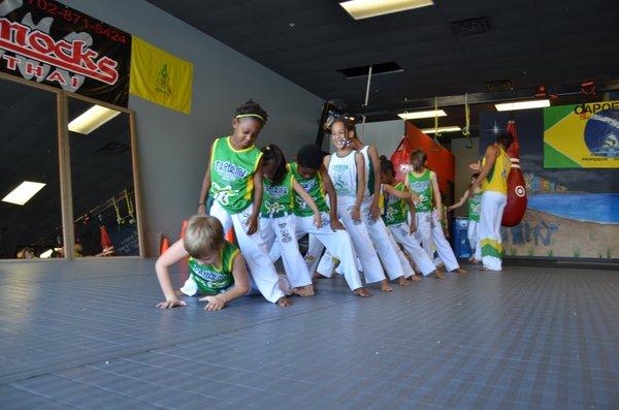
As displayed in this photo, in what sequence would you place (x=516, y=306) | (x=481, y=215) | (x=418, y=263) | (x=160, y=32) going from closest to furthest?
(x=516, y=306) → (x=418, y=263) → (x=481, y=215) → (x=160, y=32)

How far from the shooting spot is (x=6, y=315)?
224 centimetres

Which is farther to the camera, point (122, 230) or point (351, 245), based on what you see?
point (122, 230)

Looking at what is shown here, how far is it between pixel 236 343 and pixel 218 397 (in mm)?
600

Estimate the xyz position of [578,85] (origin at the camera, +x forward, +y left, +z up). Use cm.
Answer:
(713, -380, 169)

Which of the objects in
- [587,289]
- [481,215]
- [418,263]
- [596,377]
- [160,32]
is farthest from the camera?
[160,32]

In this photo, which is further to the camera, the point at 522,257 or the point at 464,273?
the point at 522,257

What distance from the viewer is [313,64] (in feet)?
32.3

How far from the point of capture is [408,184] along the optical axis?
20.0 ft

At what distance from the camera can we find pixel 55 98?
6.11 meters

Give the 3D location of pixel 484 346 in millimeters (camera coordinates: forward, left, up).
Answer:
(1986, -689, -557)

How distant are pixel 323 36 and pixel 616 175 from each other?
215 inches

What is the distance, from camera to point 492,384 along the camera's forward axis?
4.84ft

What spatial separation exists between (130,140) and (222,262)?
16.5 feet

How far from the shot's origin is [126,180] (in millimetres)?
6969

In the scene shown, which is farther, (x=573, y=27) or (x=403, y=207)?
(x=573, y=27)

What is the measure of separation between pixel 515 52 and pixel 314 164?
689 centimetres

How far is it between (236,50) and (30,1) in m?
3.90

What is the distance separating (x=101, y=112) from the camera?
672 centimetres

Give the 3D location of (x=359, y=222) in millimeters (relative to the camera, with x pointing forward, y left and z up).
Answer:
(3863, -384, -134)

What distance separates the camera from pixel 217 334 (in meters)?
2.03

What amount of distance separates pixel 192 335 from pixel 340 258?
5.62ft

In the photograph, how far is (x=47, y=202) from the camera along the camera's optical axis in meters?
5.92
